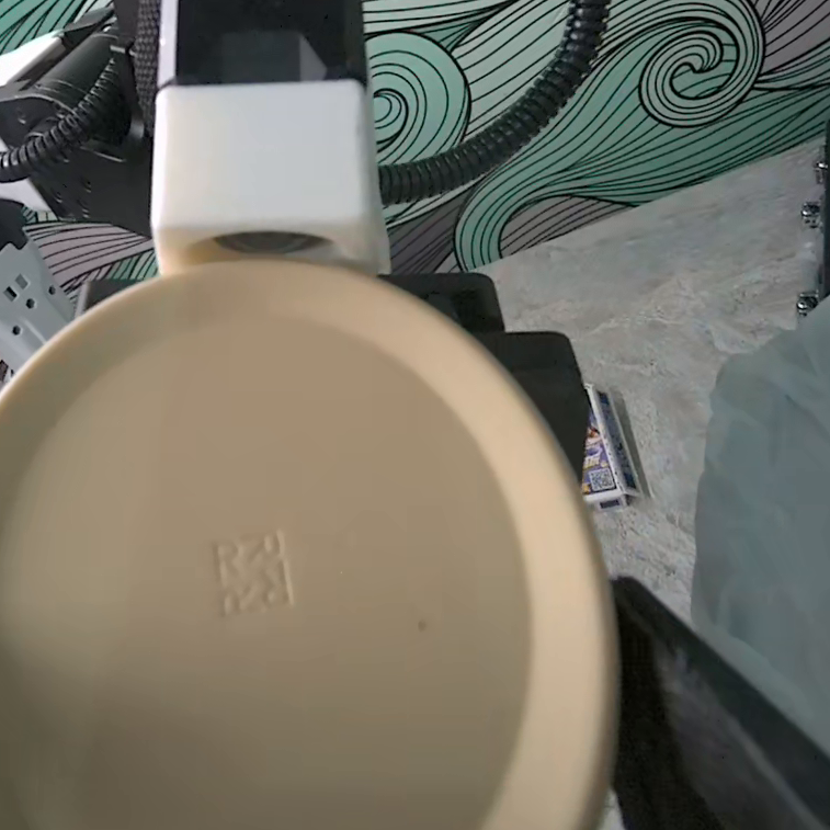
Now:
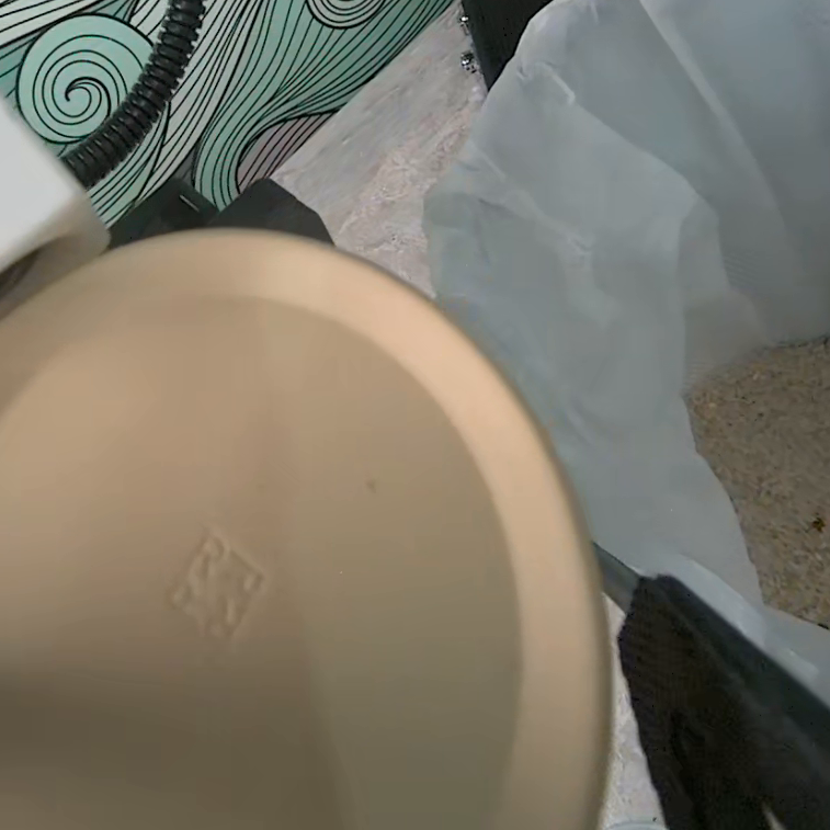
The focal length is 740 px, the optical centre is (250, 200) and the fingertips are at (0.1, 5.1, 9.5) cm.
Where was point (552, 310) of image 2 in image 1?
out of view
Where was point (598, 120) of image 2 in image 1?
out of view
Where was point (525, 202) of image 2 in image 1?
out of view
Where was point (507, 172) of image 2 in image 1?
[829, 381]
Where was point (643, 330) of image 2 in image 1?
out of view
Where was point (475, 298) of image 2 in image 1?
[745, 494]
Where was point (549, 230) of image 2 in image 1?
out of view
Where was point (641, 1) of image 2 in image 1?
out of view
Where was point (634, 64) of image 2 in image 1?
out of view
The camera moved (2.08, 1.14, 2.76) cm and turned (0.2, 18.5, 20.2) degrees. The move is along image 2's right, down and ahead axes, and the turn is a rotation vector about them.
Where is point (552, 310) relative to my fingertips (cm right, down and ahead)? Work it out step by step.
Same point in image 1: out of view, so can't triangulate
Depth ≈ 24.8 cm
Right of the camera ≈ 10.1 cm
Down from the camera ≈ 3.4 cm
Offset = (right, down, depth) − fingertips = (10.1, 3.4, 24.8) − (0.1, 5.1, 9.5) = (10.0, -1.7, 15.3) cm
Would the fingertips close on that exact spot? no
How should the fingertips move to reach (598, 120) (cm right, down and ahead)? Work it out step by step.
Same point in image 1: out of view, so can't triangulate
Depth ≈ 27.6 cm
Right of the camera ≈ 12.9 cm
Down from the camera ≈ -2.8 cm
Offset = (right, down, depth) − fingertips = (12.9, -2.8, 27.6) − (0.1, 5.1, 9.5) = (12.8, -7.9, 18.1) cm
Would the fingertips close on that exact spot? no
